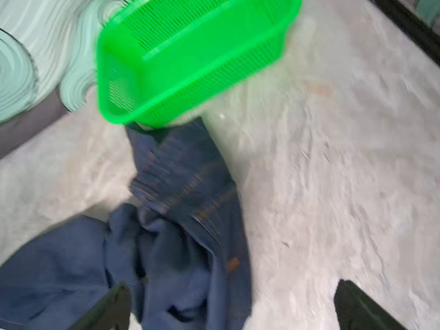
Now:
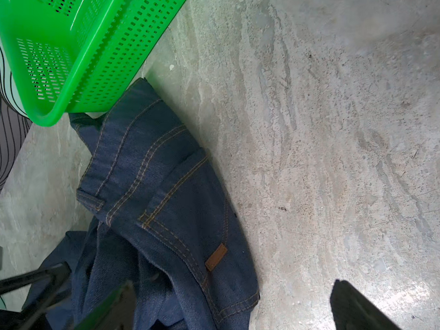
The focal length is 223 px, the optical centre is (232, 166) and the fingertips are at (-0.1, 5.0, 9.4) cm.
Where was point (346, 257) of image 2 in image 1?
[327, 292]
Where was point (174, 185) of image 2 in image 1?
[221, 198]
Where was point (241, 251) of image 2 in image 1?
[247, 269]
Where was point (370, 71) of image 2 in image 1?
[363, 168]
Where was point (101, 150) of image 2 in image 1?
[160, 156]
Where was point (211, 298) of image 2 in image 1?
[227, 292]
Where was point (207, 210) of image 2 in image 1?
[232, 226]
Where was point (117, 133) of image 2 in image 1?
[177, 148]
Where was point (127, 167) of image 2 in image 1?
[181, 175]
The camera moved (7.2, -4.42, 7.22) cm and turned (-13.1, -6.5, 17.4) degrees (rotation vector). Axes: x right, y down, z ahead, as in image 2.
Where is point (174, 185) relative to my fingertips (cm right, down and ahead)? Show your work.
In image 1: (221, 198)
Lens distortion: small
Without the rotation = (221, 198) rotated by (13.1, 6.5, -17.4) degrees = (248, 145)
Parallax in x = 248 - 174 = 74 px
Pixels from centre = 248 - 232 = 16 px
Depth = (focal length * move right - pixels from centre * move ahead) / parallax = (223 * 7.2 - 16 * 7.22) / 74 = (1605.6 - 115.52) / 74 = 1490.08 / 74 = 20.1 cm
Right of the camera = (x - centre x) * depth / focal length = (174 - 232) * 20.1 / 223 = -5.2 cm
Down from the camera = (y - centre y) * depth / focal length = (185 - 166) * 20.1 / 223 = 1.7 cm
From the fingertips = (right, down, depth) - fingertips = (-5.2, 1.7, 20.1) - (-0.1, 5.0, 9.4) = (-5.1, -3.3, 10.7) cm
Would the fingertips close on that exact spot? no
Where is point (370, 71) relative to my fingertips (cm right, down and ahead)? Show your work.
In image 1: (363, 168)
Lens distortion: small
Without the rotation = (363, 168) rotated by (13.1, 6.5, -17.4) degrees = (392, 66)
Parallax in x = 392 - 370 = 22 px
Pixels from centre = 392 - 232 = 160 px
Depth = (focal length * move right - pixels from centre * move ahead) / parallax = (223 * 7.2 - 160 * 7.22) / 22 = (1605.6 - 1155.2) / 22 = 450.4 / 22 = 20.5 cm
Right of the camera: about 12.7 cm
Down from the camera: about -8.2 cm
From the fingertips = (right, down, depth) - fingertips = (12.7, -8.2, 20.5) - (-0.1, 5.0, 9.4) = (12.8, -13.2, 11.1) cm
Would the fingertips close on that exact spot? no
